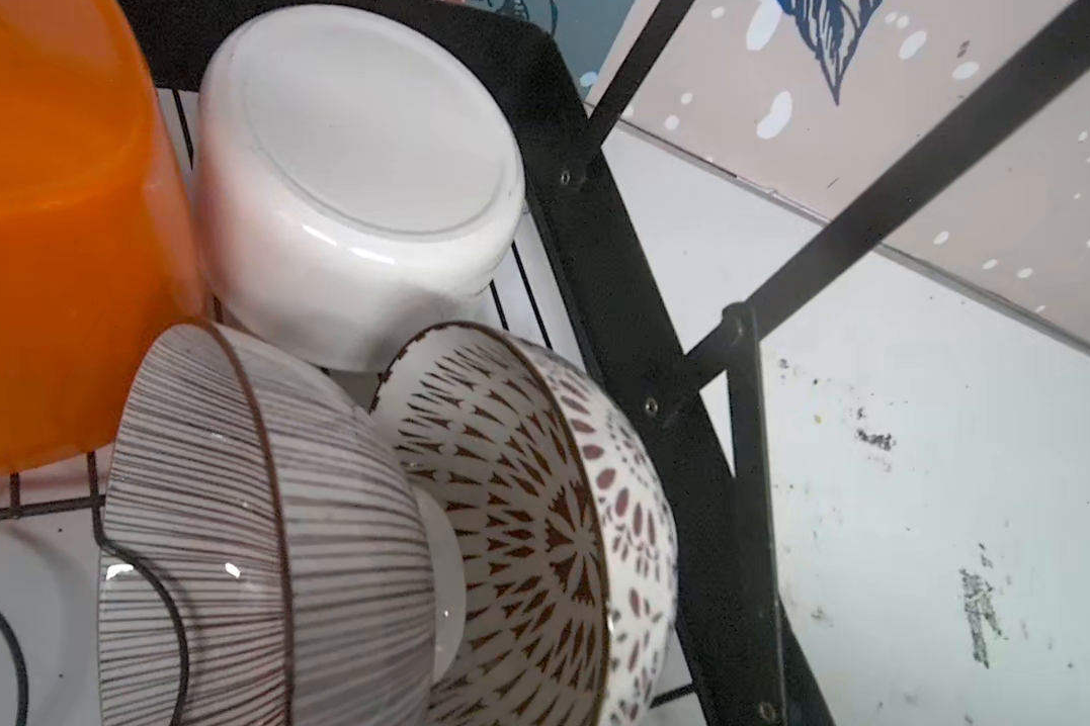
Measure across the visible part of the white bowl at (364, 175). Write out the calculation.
Real size: about 9.3 cm
Edges: (197, 116), (499, 264)
Size in pixels = sqrt((499 - 197)^2 + (264 - 116)^2) = 336 px
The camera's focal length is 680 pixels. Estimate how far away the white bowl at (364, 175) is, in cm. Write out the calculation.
Depth = focal length * real size / size in pixels = 680 * 9.3 / 336 = 18.8 cm
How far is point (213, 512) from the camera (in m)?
0.18
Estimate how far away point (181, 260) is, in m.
0.17
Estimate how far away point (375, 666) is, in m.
0.11
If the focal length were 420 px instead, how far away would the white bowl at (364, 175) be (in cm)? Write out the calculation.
Depth = focal length * real size / size in pixels = 420 * 9.3 / 336 = 11.6 cm
